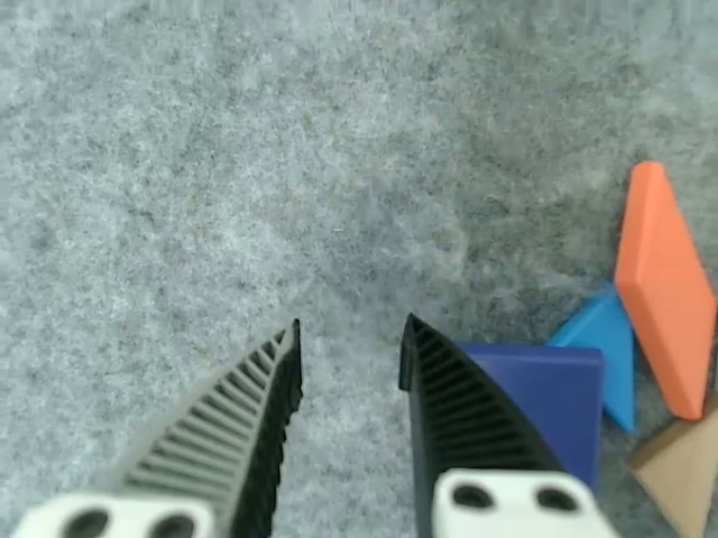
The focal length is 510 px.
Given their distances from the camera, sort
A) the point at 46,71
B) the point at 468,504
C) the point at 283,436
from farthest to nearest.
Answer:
1. the point at 46,71
2. the point at 283,436
3. the point at 468,504

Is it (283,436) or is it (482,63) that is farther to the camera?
(482,63)

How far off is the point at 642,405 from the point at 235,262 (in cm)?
12.7

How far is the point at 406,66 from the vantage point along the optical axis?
147 millimetres

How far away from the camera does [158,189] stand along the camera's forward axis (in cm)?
14.5

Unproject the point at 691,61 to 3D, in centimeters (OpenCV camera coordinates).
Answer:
(10.2, -6.0, 15.0)

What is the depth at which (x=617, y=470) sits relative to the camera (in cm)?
15.3

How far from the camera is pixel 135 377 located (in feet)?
0.490

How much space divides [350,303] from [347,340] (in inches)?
0.43

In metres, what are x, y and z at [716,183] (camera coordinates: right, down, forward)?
(0.111, -0.024, 0.153)

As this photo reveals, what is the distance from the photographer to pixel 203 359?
14.9 centimetres

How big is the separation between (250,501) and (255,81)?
0.361ft

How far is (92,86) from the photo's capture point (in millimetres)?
143

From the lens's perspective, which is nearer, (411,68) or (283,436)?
(283,436)

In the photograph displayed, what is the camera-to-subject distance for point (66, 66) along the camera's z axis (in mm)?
143

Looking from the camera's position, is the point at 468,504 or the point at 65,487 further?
the point at 65,487

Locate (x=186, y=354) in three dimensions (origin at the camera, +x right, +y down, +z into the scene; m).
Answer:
(-0.047, 0.026, 0.149)

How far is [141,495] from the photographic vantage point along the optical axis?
7.6cm

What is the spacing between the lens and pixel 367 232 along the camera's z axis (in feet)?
0.485

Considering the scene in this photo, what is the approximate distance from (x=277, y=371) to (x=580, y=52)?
125 mm

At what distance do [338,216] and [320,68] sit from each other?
4.2cm

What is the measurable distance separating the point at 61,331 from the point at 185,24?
9.4cm

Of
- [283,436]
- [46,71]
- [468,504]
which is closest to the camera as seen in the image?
[468,504]
